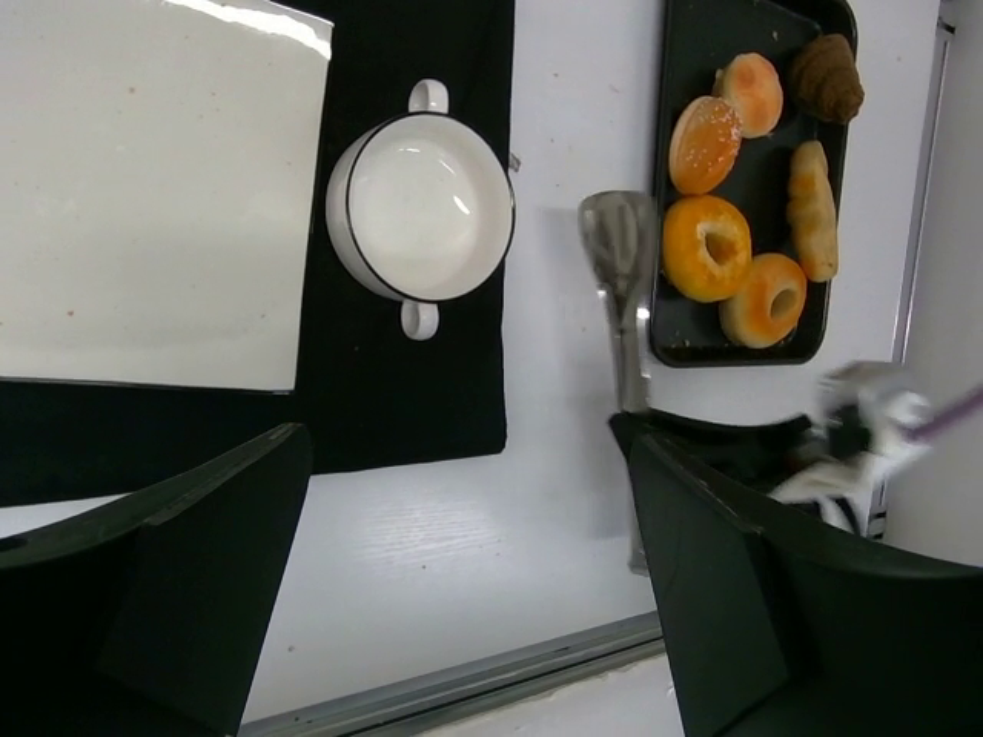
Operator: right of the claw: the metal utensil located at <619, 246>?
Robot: yes
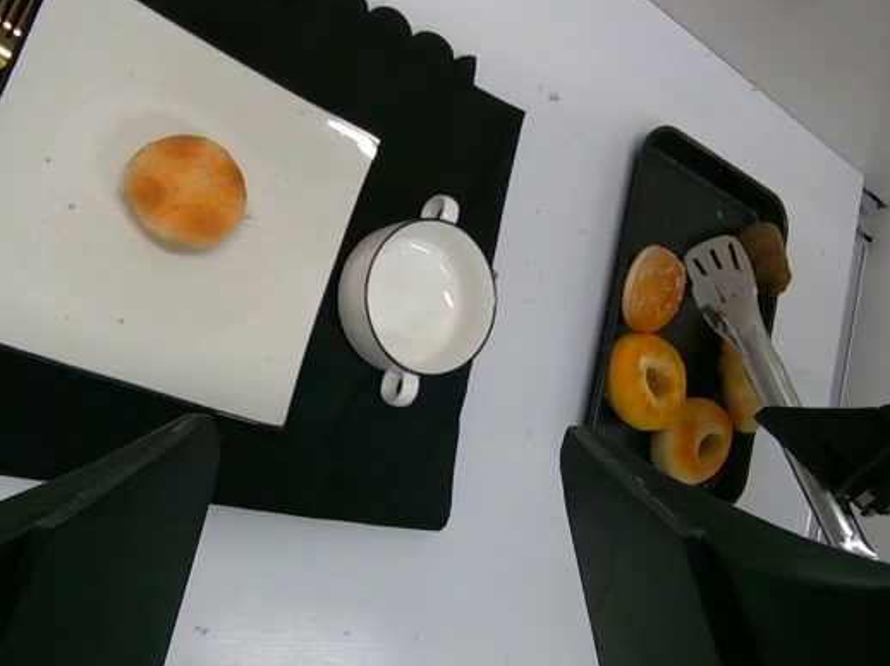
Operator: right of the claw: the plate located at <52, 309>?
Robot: no
